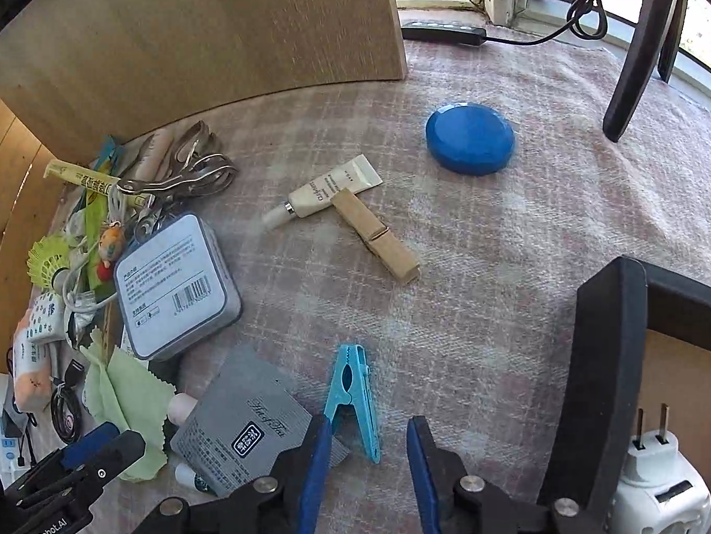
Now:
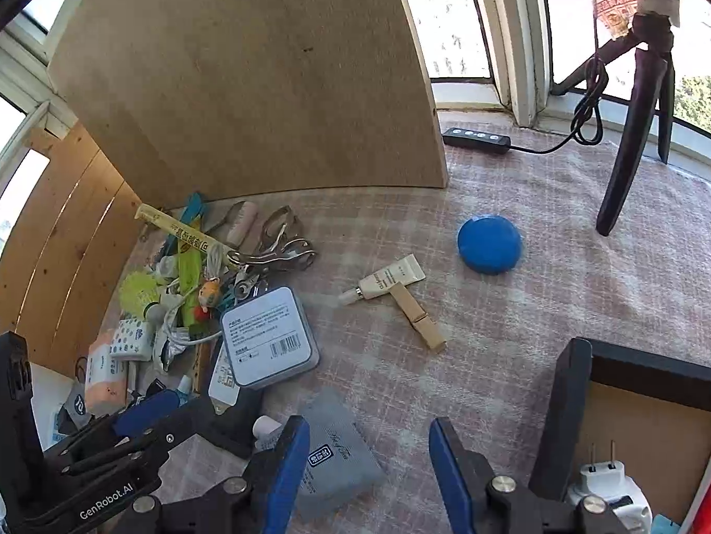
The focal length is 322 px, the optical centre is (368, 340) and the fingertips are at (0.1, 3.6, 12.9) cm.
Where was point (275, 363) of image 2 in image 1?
[180, 320]
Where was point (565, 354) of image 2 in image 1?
[601, 280]
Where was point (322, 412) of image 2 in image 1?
[241, 381]
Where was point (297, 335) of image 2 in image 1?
[205, 277]
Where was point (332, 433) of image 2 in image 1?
[257, 405]
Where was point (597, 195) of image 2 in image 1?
[598, 98]
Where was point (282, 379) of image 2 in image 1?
[194, 342]
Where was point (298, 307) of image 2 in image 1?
[207, 239]
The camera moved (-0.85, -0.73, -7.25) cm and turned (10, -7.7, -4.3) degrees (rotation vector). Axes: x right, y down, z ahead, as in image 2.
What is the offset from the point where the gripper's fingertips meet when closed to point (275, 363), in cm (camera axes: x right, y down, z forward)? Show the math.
Same point in image 1: (180, 320)
Lens distortion: too large to triangulate
Estimated depth ~ 23.3 cm
Right of the camera ~ -7.0 cm
Down from the camera ~ 1.7 cm
From the fingertips = (right, down, depth) - fingertips = (-7.0, 1.7, 23.3) - (0.1, 3.6, 12.9) = (-7.1, -1.9, 10.4) cm
If I closed now, would that point be between the fingertips? no
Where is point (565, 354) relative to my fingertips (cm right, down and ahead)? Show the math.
Same point in image 1: (601, 280)
Lens distortion: too large to triangulate
Estimated depth ~ 16.1 cm
Right of the camera ~ 11.5 cm
Down from the camera ~ 0.8 cm
From the fingertips = (right, down, depth) - fingertips = (11.5, 0.8, 16.1) - (0.1, 3.6, 12.9) = (11.4, -2.8, 3.2) cm
If I closed now, would that point be between the fingertips? no
